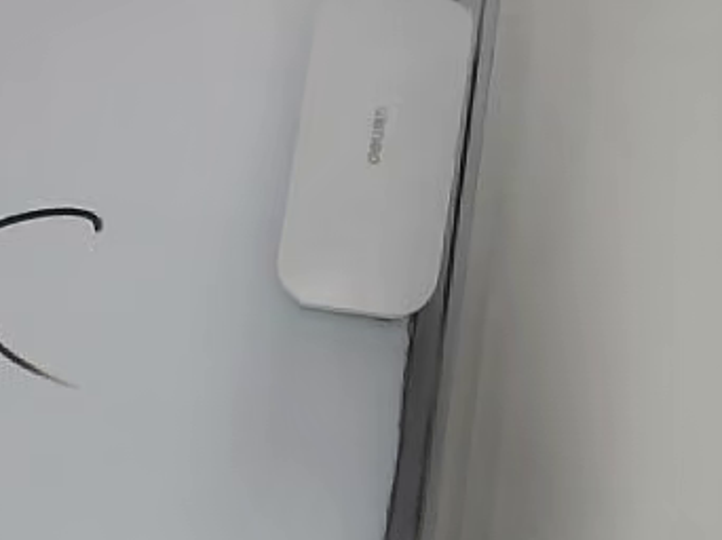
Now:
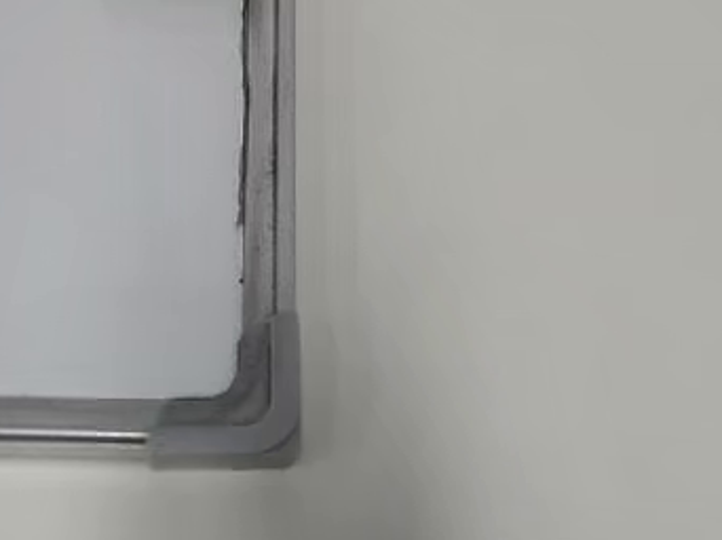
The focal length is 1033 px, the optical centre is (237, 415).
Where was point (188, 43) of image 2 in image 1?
[354, 375]
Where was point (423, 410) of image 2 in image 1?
out of view
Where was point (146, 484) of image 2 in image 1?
out of view
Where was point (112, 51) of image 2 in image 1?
[287, 377]
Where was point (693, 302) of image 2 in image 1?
out of view
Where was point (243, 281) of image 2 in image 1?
out of view
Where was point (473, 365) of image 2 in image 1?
out of view
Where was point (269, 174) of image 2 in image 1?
[412, 519]
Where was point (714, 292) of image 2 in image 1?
out of view
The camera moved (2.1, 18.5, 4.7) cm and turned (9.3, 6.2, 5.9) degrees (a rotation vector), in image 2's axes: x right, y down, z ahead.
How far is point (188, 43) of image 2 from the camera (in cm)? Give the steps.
Match in image 1: (354, 375)
Lens distortion: small
With the camera's turn undone = (354, 375) rotated by (-9.3, -6.2, -5.9) degrees = (246, 537)
Disparity in y = 537 - 43 = 494 px
Pixels from centre = 537 - 415 = 122 px
Depth = (focal length * move down - pixels from centre * move ahead) / disparity = (1033 * 18.5 - 122 * 4.7) / 494 = (19110.5 - 573.4) / 494 = 18537.1 / 494 = 37.5 cm
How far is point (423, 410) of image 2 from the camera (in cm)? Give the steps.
Match in image 1: out of view, so can't triangulate
Depth by eye ≈ 33.6 cm
